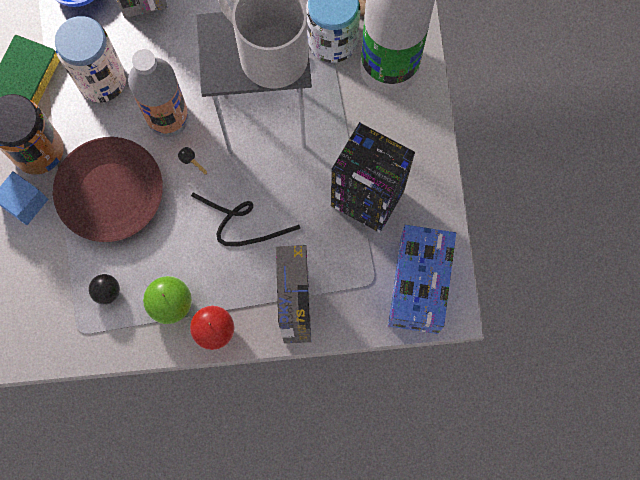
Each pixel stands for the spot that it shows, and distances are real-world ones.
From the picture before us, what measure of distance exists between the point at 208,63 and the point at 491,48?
1423 millimetres

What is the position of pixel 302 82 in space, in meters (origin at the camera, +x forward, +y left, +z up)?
(1.194, 0.021, 0.192)

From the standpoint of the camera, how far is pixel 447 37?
8.149 feet

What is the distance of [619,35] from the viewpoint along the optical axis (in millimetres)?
2483

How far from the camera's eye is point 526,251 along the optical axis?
234.9cm

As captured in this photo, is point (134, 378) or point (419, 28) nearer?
point (419, 28)

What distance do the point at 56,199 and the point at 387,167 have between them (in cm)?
48.8

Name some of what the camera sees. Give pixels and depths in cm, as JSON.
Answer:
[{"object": "bottle", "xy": [158, 94], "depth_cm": 129.8}, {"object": "ball", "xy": [104, 289], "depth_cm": 134.3}]

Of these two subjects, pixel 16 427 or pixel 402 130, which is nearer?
pixel 402 130

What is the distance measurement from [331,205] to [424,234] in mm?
154

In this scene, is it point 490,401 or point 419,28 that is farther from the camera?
point 490,401

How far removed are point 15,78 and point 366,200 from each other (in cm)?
55.6

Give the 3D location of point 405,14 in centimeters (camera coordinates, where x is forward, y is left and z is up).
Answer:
(122.2, -10.7, 28.2)

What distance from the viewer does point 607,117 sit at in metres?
2.430

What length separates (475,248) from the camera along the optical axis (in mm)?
2351

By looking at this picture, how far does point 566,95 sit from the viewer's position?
8.021 feet

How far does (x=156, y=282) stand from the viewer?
1334 mm

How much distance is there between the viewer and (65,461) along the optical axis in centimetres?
223.5
